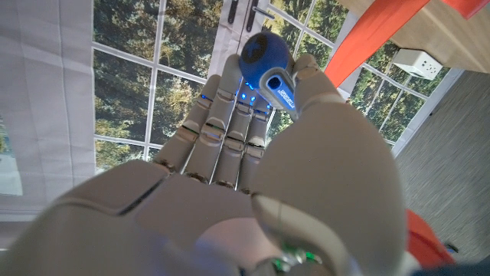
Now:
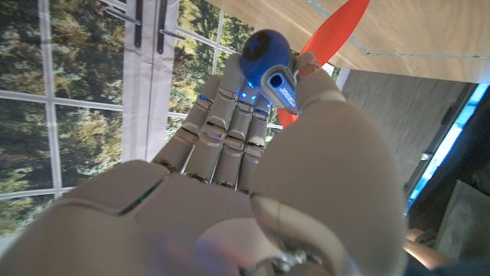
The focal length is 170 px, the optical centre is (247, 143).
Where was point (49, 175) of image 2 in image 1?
[143, 130]
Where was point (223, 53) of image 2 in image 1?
[308, 36]
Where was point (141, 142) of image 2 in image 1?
hidden
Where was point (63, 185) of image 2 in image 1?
[150, 141]
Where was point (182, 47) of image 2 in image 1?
[269, 27]
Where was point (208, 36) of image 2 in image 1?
[297, 16]
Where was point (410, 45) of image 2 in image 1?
out of view
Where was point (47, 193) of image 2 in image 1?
[139, 145]
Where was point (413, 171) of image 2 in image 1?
out of view
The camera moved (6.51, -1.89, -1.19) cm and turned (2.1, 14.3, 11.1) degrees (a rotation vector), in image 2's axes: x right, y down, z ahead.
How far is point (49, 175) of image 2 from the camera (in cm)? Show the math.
Match in image 1: (143, 130)
Lens distortion: small
With the camera's turn undone = (143, 130) rotated by (-2.1, -14.3, -11.1) degrees = (73, 164)
Shift in x = 73 − 49 = 24 px
Pixels from centre = 73 − 247 = -174 px
Depth = (focal length × move right − pixels from centre × move ahead) ÷ shift = (170 × 6.51 − (-174) × (-1.19)) ÷ 24 = (1106.7 − 207.06) ÷ 24 = 899.64 ÷ 24 = 37.5 cm
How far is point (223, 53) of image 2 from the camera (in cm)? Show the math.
Match in image 1: (308, 36)
Lens distortion: small, but non-square pixels can throw off triangulation
Depth ≈ 51.2 cm
